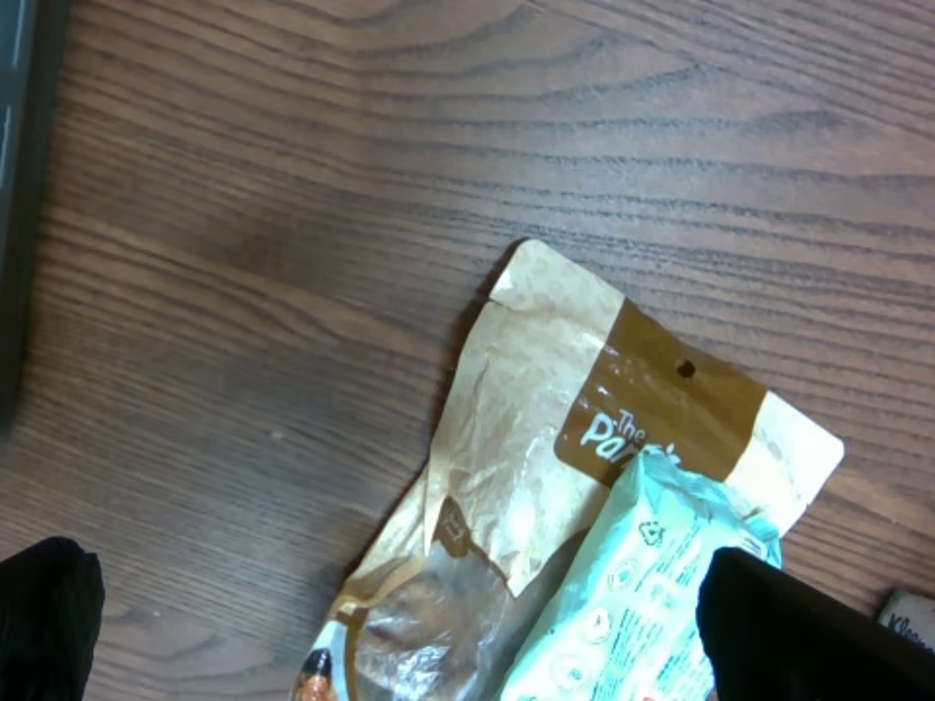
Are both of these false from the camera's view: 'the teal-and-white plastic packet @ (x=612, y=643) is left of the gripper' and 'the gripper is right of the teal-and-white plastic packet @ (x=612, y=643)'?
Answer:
yes
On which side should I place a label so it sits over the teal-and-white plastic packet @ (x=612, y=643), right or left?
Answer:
right
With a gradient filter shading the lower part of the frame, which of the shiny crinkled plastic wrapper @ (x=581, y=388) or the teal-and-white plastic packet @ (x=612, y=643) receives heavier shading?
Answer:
the teal-and-white plastic packet
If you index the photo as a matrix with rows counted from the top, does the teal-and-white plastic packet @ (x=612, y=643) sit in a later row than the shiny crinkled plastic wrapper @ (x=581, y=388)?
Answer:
yes
